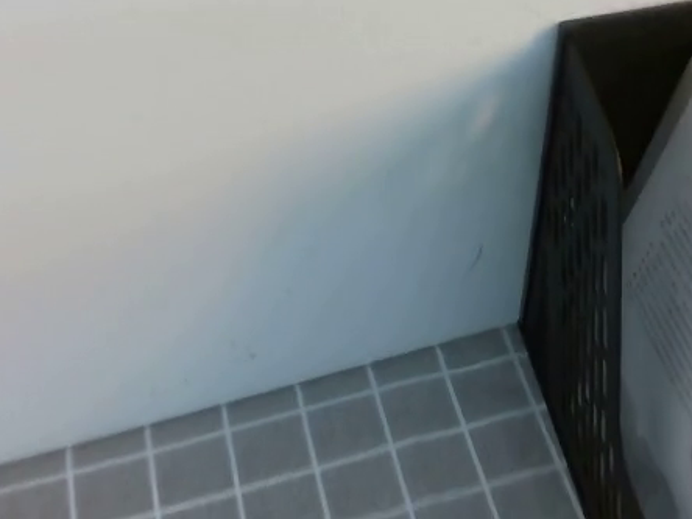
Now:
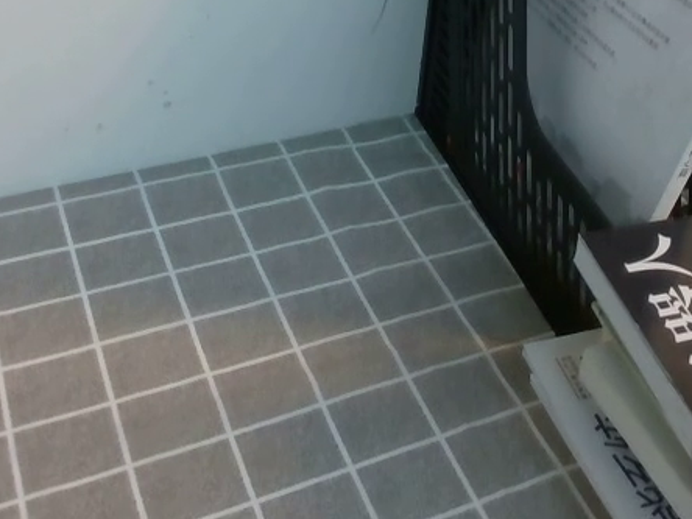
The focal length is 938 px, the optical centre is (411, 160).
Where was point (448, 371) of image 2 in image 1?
out of view
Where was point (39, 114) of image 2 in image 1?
[131, 363]
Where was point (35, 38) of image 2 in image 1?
[121, 312]
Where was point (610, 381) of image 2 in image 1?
out of view
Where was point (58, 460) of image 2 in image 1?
out of view
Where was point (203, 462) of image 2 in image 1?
out of view
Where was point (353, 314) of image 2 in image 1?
out of view
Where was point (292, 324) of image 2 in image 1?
out of view
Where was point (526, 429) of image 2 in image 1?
out of view
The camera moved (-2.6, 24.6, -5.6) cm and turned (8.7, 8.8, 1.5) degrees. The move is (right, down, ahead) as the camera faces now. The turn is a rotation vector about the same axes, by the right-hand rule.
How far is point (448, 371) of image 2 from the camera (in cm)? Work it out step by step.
Same point in image 1: out of view, so can't triangulate
Estimated depth ≈ 49.4 cm
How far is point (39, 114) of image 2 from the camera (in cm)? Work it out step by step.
Same point in image 1: (131, 363)
Lens distortion: small
Corrected for the turn = (131, 363) rotated by (-8.7, -8.8, -1.5) degrees = (-45, 547)
Disparity in y = 547 - 114 = 433 px
Pixels from centre = 547 - 160 = 387 px
Depth = (focal length * move down - pixels from centre * move ahead) / disparity = (938 * 24.6 - 387 * (-5.6)) / 433 = (23074.8 - (-2167.2)) / 433 = 25242 / 433 = 58.3 cm
